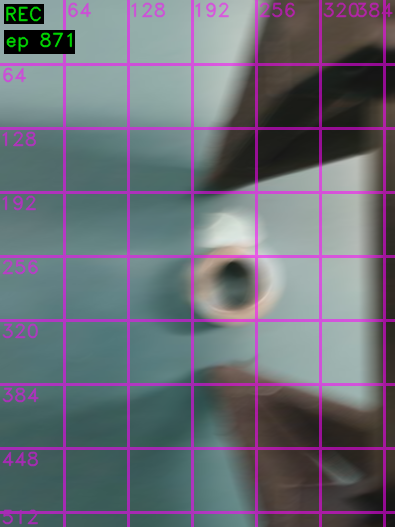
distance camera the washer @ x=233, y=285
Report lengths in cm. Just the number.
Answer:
17
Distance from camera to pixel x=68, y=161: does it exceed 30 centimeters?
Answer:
no
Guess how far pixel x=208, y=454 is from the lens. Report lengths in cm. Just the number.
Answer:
17
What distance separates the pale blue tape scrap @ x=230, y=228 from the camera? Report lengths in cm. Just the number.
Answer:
17
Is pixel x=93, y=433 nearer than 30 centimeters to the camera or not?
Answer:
yes
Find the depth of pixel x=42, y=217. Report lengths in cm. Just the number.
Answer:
16
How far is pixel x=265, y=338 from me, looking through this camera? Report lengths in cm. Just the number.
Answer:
17
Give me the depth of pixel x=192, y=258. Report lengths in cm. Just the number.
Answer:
17
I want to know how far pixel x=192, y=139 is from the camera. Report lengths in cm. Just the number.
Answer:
17
